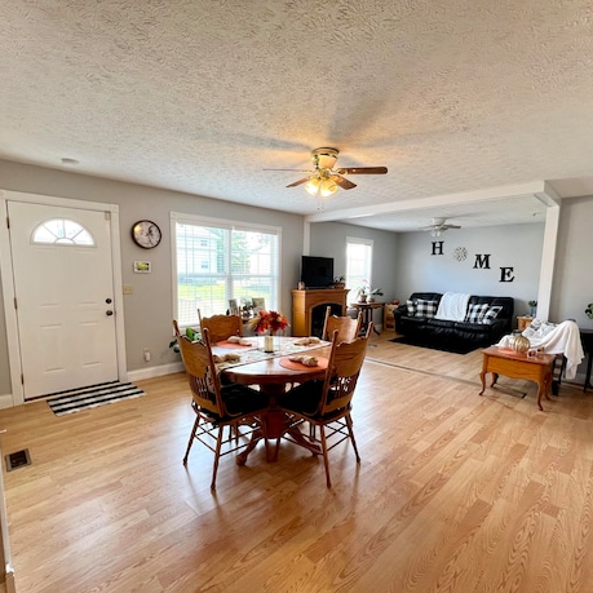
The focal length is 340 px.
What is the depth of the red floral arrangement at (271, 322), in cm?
270.1
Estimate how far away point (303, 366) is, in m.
2.365
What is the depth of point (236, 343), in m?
2.978
